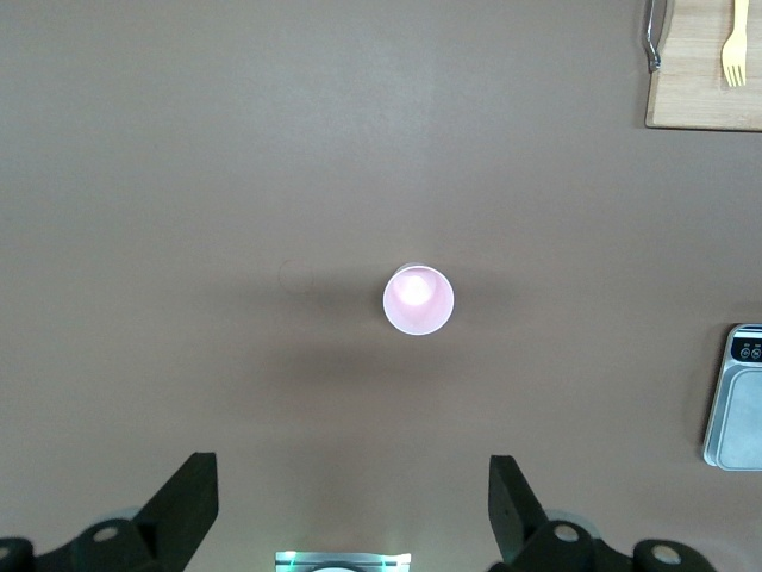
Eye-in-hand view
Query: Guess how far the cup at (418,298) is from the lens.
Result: 55.9 cm
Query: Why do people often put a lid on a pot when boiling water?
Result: A lid traps heat and steam, so the water boils faster.
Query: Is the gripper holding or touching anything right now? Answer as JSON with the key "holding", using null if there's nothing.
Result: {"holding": null}
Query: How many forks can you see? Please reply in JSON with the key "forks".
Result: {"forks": 1}
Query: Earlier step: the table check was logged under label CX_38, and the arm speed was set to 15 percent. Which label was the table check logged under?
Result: Label CX_38
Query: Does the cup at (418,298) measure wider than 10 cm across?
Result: No
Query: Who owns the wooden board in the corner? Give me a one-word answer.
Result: Unknown
